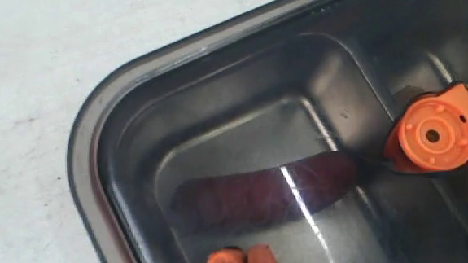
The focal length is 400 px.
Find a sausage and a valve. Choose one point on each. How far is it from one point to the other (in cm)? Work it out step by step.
Sausage: at (258, 194), depth ≈ 18.8 cm
Valve: at (435, 137), depth ≈ 16.0 cm
Offset across the image ≈ 7.3 cm
Depth offset = 18.8 - 16.0 = 2.8 cm
Distance = sqrt(offset across the image^2 + depth offset^2) = sqrt(7.3^2 + 2.8^2) = 7.8 cm
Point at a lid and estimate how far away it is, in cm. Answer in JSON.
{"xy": [144, 116], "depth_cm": 16.5}
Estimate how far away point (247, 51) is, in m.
0.17
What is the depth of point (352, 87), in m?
0.20
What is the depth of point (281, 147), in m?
0.22
